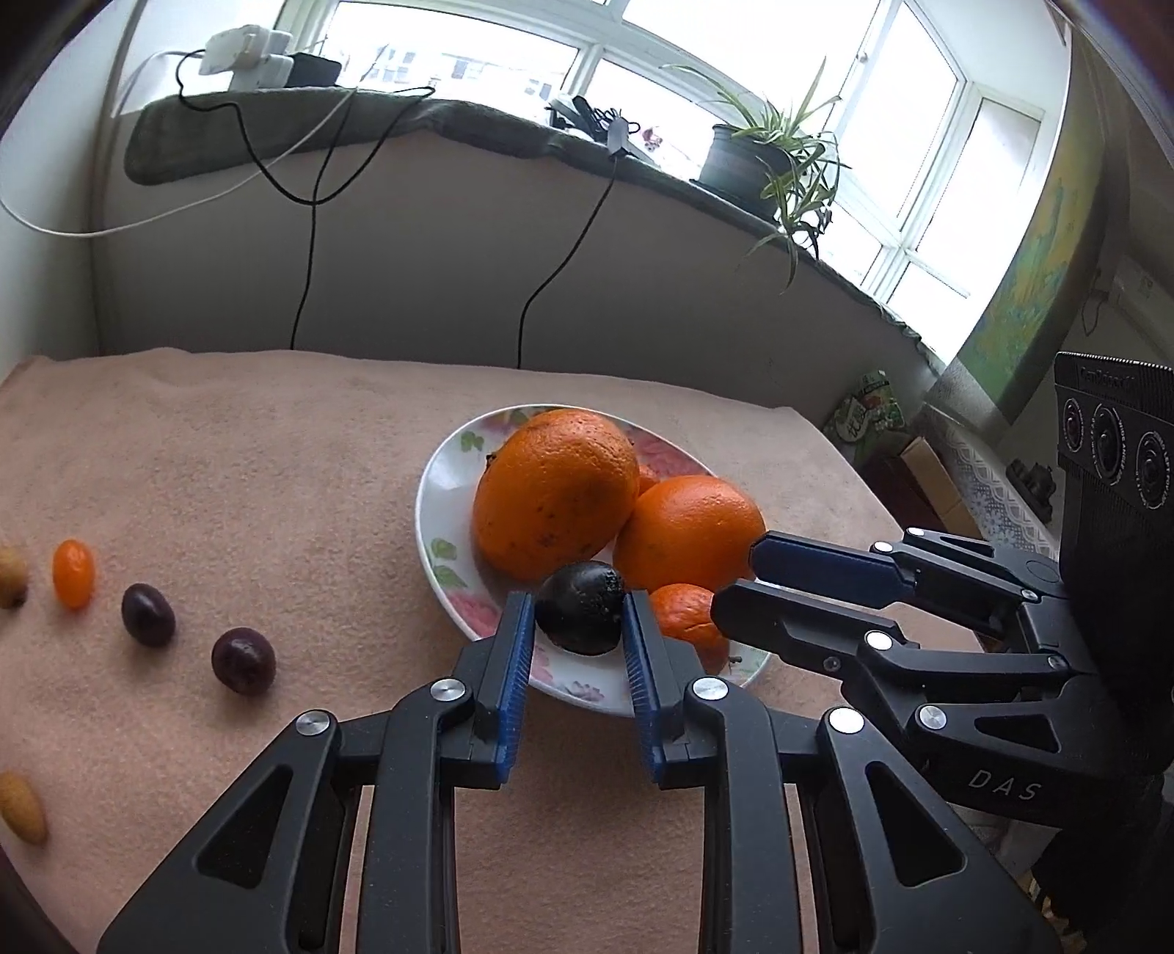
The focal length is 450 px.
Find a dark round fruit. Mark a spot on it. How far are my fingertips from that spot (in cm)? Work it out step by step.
Where the fingertips would meet: at (578, 606), depth ≈ 13.1 cm
Dark round fruit: at (582, 606), depth ≈ 11.7 cm
Ahead = object depth − fingertip depth = 11.7 − 13.1 = -1.4 cm
Right of the fingertips ≈ 0.1 cm
Down from the fingertips ≈ -0.3 cm
Straight-line distance = √(ahead² + right² + down²) = √((-1.4)² + 0.1² + (-0.3)²) = 1.4 cm
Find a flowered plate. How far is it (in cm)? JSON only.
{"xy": [441, 507], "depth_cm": 18.2}
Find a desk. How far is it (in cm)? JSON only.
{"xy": [243, 470], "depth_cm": 17.9}
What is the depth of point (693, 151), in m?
1.027
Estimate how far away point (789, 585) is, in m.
0.142
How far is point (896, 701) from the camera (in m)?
0.073
